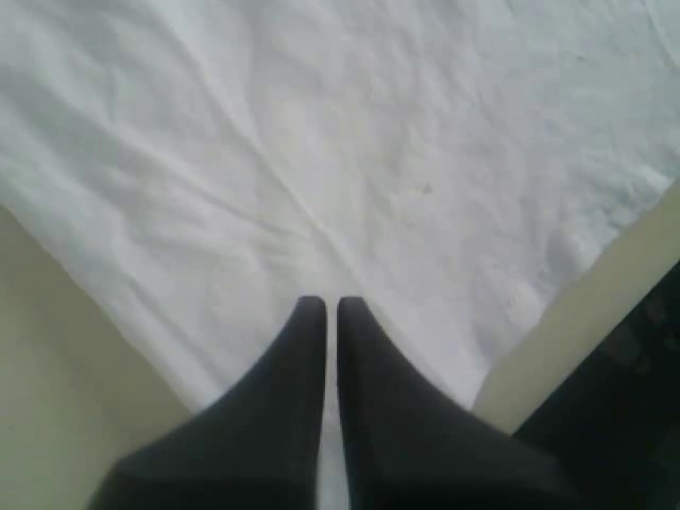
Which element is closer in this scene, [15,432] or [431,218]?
[15,432]

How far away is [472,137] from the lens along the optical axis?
0.917 feet

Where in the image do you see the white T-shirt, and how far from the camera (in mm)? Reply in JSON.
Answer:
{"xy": [371, 160], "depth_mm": 259}

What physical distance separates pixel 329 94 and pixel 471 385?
16.8cm

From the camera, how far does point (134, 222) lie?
22.2 cm

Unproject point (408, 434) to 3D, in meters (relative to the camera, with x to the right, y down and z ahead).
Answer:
(0.009, 0.027, 0.069)

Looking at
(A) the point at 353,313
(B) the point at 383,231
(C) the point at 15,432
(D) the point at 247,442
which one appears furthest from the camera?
(B) the point at 383,231

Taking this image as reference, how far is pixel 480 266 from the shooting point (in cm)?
28.1

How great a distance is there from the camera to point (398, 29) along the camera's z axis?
0.872ft

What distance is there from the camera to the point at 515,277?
0.945 ft

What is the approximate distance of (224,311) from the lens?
23.4cm

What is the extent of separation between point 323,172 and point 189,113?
66 millimetres

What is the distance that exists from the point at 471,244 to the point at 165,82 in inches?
6.69

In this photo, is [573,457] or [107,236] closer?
[107,236]

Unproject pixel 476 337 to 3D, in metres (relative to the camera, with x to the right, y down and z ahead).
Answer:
(0.074, 0.057, 0.280)

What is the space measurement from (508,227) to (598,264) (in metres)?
0.07

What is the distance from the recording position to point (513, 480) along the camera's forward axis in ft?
0.19

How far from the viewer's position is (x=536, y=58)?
0.966 feet
